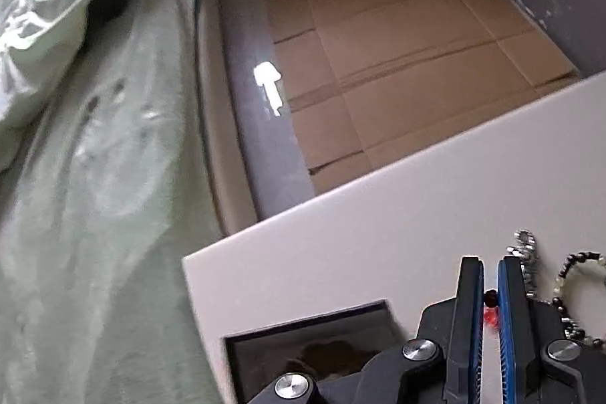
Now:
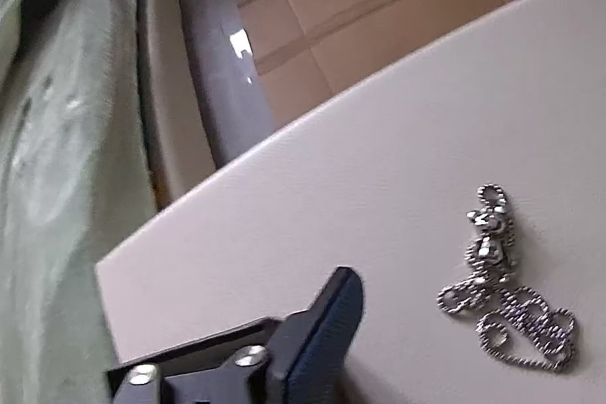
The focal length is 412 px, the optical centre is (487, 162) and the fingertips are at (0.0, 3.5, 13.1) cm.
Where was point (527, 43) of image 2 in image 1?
[548, 141]
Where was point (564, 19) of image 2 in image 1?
[580, 122]
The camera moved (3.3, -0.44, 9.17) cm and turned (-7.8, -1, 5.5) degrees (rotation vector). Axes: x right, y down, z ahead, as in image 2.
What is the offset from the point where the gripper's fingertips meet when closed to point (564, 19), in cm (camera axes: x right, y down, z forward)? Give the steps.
Match in image 1: (580, 122)
Lens distortion: too large to triangulate
Estimated depth: about 25.9 cm
Right of the camera: about 5.2 cm
Down from the camera: about -9.5 cm
From the fingertips = (right, down, depth) - fingertips = (5.2, -9.5, 25.9) - (0.0, 3.5, 13.1) = (5.2, -13.0, 12.8) cm
Would the fingertips close on that exact spot? no
